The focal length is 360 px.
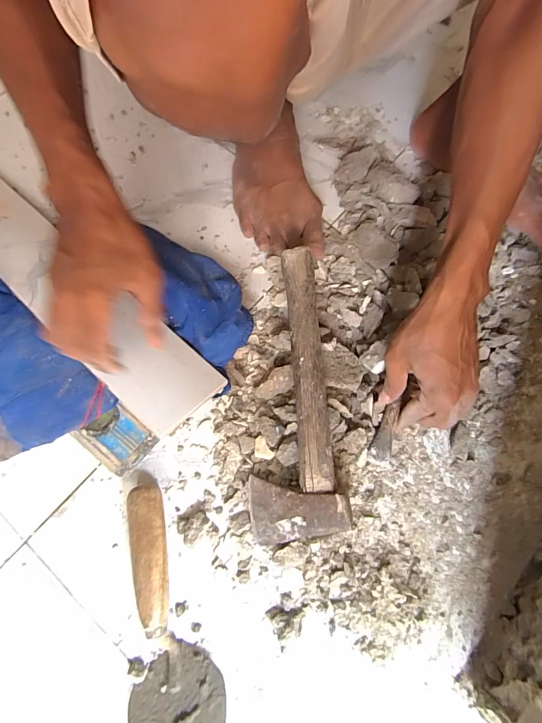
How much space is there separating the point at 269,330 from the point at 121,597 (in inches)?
12.42

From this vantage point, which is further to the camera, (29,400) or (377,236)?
(377,236)

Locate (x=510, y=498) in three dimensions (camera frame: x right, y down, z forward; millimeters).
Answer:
(256, 147, 387)

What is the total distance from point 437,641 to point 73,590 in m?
0.360

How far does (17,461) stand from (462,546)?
47.8 cm

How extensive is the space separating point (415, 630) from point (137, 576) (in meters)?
0.271

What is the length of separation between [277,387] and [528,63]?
33.0cm

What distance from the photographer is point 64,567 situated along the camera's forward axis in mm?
365

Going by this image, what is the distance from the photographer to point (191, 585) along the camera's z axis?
0.361m

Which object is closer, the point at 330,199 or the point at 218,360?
the point at 218,360

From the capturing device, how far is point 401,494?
0.386 m

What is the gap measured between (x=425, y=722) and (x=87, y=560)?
0.359 m

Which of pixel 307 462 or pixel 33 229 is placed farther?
pixel 33 229

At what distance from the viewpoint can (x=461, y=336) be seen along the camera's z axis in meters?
0.301

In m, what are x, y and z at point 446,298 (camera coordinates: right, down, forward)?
(0.142, -0.051, 0.292)

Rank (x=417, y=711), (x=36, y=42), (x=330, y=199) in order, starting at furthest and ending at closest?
(x=330, y=199)
(x=417, y=711)
(x=36, y=42)

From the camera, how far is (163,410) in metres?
0.352

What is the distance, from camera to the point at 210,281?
0.421 metres

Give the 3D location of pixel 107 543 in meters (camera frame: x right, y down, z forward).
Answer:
(-0.167, 0.187, 0.371)

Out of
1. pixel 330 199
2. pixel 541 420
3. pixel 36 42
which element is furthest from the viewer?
pixel 330 199

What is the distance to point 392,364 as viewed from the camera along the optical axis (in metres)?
0.334

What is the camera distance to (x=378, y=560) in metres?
0.366

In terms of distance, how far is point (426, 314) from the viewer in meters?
0.301
